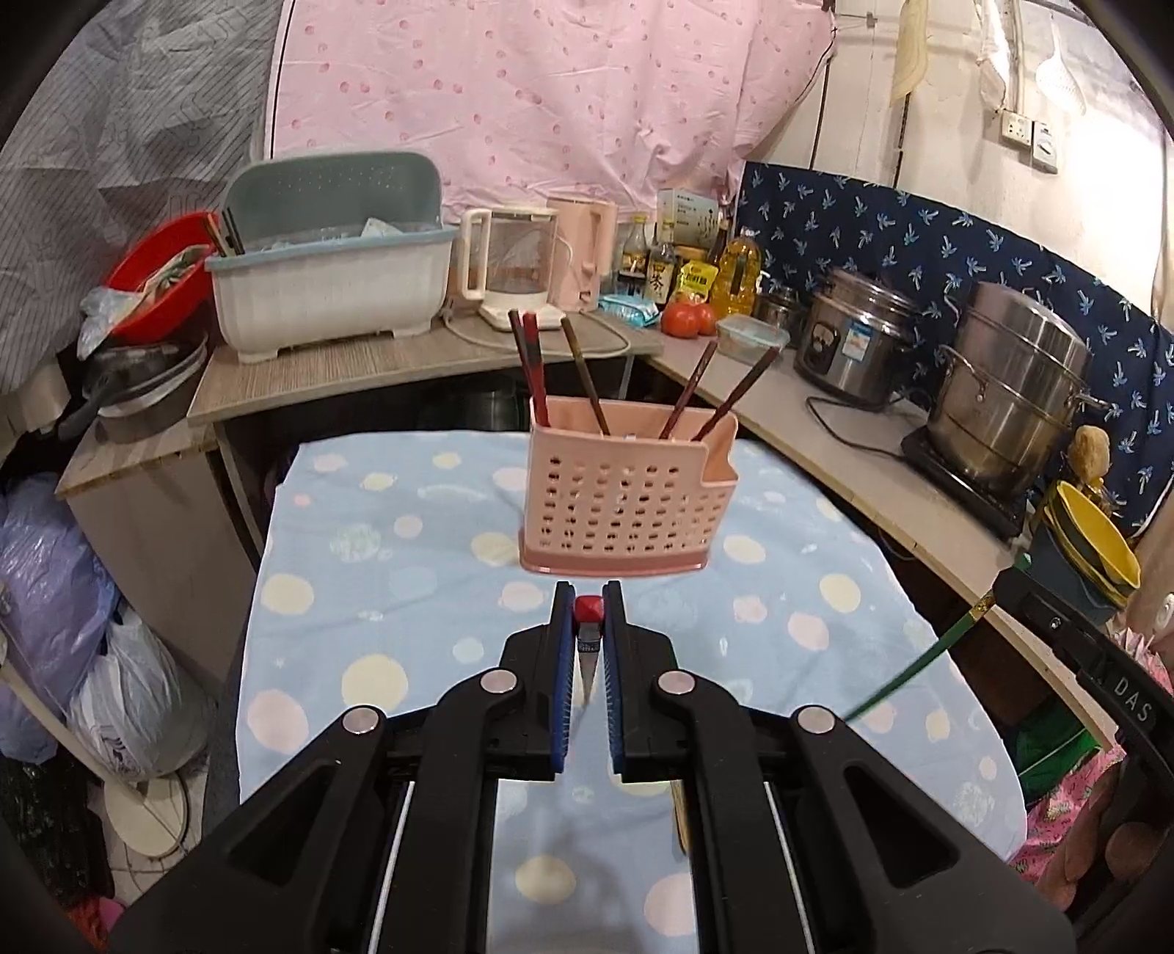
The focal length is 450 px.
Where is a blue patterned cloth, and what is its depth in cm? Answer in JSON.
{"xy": [813, 223], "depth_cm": 101.5}
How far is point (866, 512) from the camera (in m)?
0.54
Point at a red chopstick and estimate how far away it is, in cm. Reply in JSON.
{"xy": [527, 319], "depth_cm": 26.1}
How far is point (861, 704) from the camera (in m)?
0.31
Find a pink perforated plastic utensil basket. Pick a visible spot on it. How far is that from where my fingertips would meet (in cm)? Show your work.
Where the fingertips would meet: pixel (587, 594), depth ≈ 13.1 cm
Pink perforated plastic utensil basket: pixel (625, 505), depth ≈ 37.5 cm
Ahead = object depth - fingertip depth = 37.5 - 13.1 = 24.4 cm
Right of the fingertips ≈ 3.1 cm
Down from the fingertips ≈ -1.1 cm
Straight-line distance = sqrt(ahead^2 + right^2 + down^2) = sqrt(24.4^2 + 3.1^2 + (-1.1)^2) = 24.6 cm
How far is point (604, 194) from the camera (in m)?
0.99
